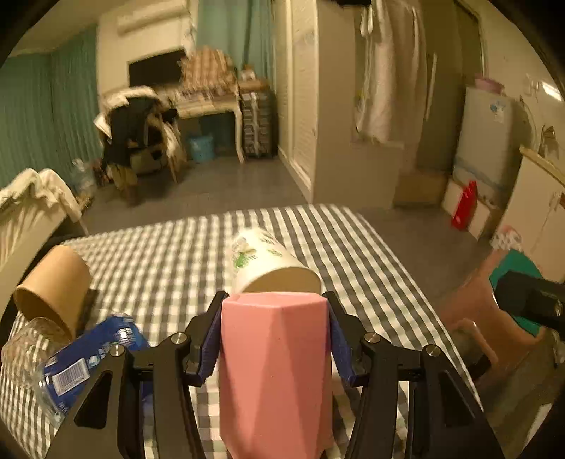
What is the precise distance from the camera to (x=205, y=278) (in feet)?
0.75

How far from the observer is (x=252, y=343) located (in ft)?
0.26

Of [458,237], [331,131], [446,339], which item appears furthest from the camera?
[458,237]

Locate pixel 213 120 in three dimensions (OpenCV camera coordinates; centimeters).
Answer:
(-69.2, -137.9, 213.0)

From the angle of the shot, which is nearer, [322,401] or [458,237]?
[322,401]

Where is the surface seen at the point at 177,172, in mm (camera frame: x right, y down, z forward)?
(-961, -688, 1931)

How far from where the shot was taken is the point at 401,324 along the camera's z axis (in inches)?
6.87

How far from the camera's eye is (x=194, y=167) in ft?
6.88

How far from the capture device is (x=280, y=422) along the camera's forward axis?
0.07 m

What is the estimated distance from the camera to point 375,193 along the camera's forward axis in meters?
1.29

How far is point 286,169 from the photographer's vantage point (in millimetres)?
1952

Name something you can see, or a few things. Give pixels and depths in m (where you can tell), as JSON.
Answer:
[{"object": "blue label", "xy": [88, 357]}, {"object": "checked table", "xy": [169, 261], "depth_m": 0.250}, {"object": "brown paper cup", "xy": [53, 282]}, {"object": "pink faceted cup", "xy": [275, 370], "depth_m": 0.073}]

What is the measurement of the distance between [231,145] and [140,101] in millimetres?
1360

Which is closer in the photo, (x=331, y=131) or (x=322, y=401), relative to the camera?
(x=322, y=401)

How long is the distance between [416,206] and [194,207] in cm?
164.9

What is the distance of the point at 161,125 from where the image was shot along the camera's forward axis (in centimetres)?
137.7

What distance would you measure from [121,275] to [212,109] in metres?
2.08
